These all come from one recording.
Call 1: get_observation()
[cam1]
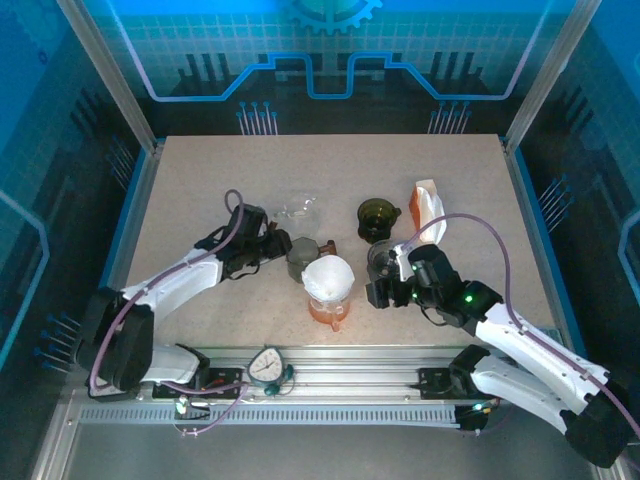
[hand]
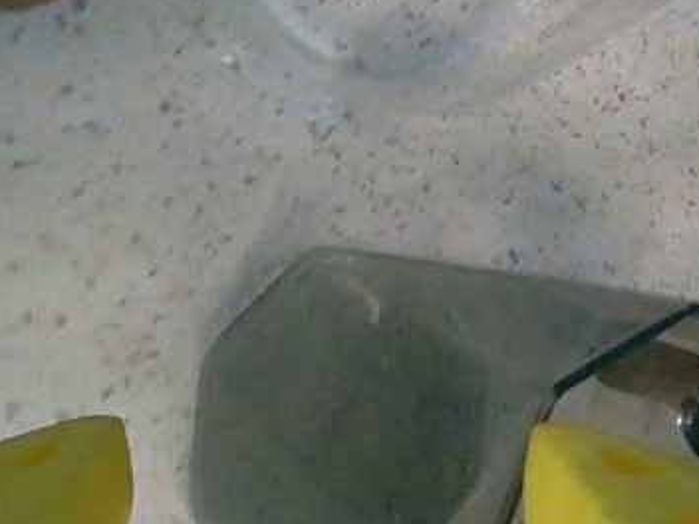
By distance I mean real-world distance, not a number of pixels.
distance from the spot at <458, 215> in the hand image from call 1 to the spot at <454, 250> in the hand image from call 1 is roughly 10 millimetres
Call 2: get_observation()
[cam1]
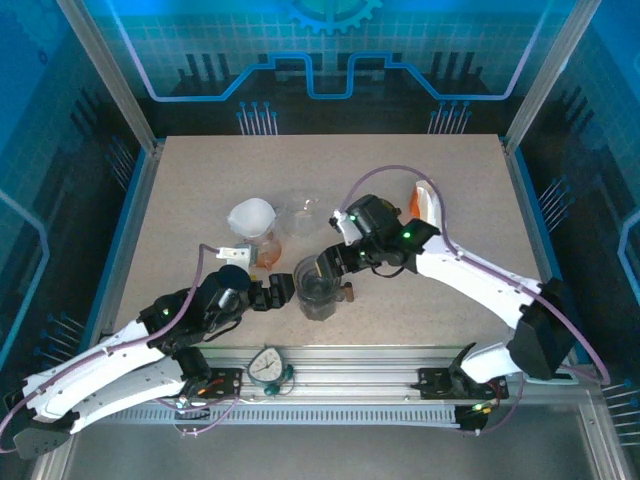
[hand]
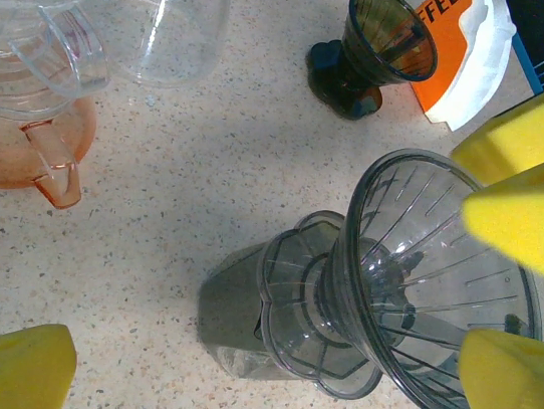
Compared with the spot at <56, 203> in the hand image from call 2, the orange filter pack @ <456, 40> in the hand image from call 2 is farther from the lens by 224 millimetres.
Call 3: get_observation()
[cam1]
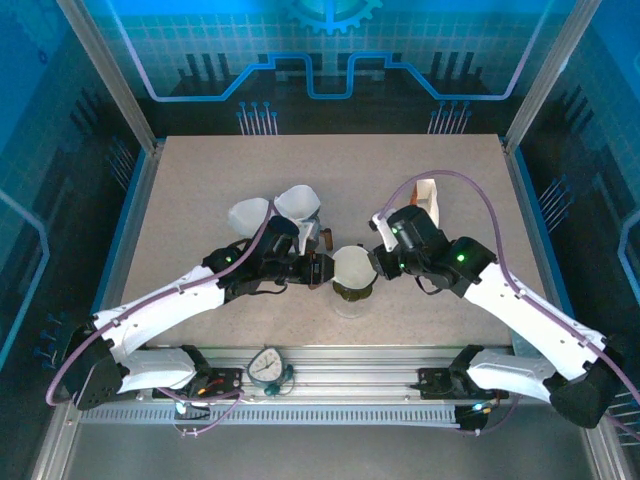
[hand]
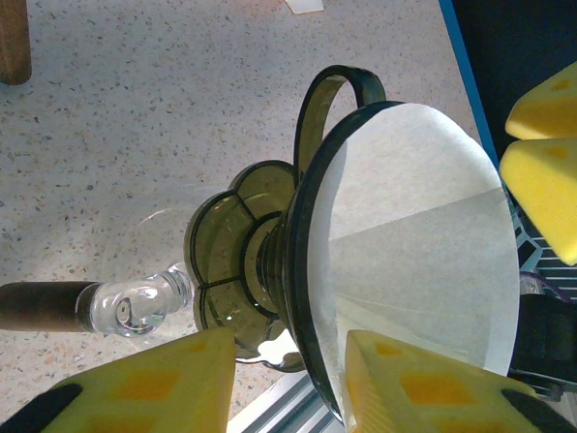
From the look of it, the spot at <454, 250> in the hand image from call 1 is 216 millimetres from the camera.
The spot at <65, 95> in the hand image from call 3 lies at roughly 229 millimetres from the camera.
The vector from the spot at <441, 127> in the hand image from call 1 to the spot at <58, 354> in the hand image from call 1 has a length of 113 millimetres.
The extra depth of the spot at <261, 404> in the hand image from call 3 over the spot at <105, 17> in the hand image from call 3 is 42 millimetres.
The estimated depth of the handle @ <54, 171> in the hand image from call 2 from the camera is 187 millimetres.
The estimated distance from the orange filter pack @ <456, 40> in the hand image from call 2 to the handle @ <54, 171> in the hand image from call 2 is 425 millimetres.
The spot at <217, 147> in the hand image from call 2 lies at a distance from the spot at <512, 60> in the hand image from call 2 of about 599 millimetres.
